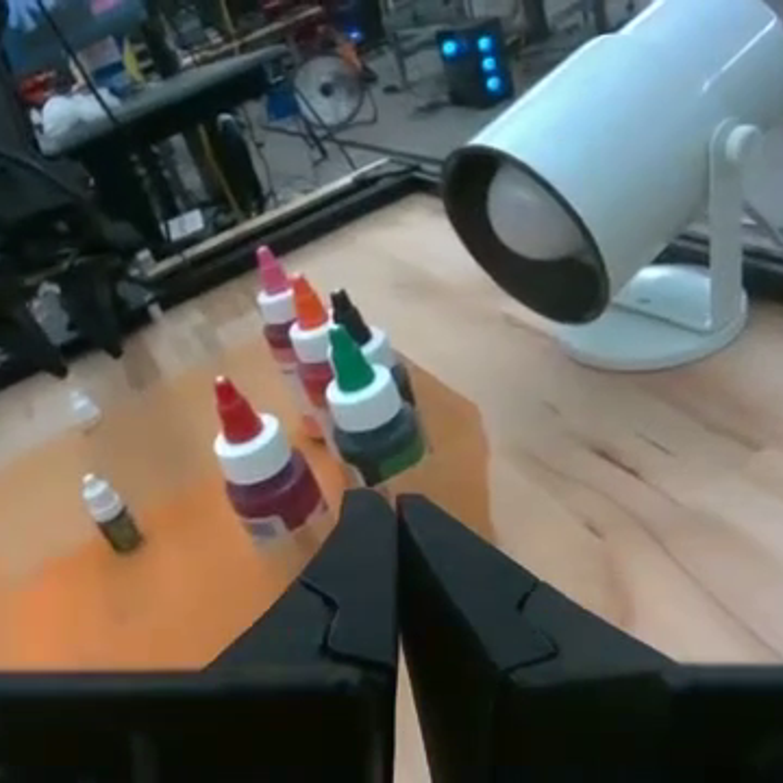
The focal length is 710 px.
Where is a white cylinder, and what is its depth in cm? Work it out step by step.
Pixel: (599, 140)
Edge pixels: (557, 70), (697, 210)
Size in the image = √((697 - 557)² + (210 - 70)²) = 198 px
Physical size ≈ 9.4 cm
Depth = focal length · physical size / size in the image = 710 · 9.4 / 198 = 33.7 cm
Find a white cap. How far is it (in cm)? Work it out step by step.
Pixel: (257, 457)
Edge pixels: (222, 466), (287, 435)
Size in the image = √((287 - 222)² + (466 - 435)²) = 72 px
Physical size ≈ 2.7 cm
Depth = focal length · physical size / size in the image = 710 · 2.7 / 72 = 26.6 cm
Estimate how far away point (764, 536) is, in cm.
27.2
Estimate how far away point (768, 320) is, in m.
0.382
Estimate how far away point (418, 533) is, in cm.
8.8
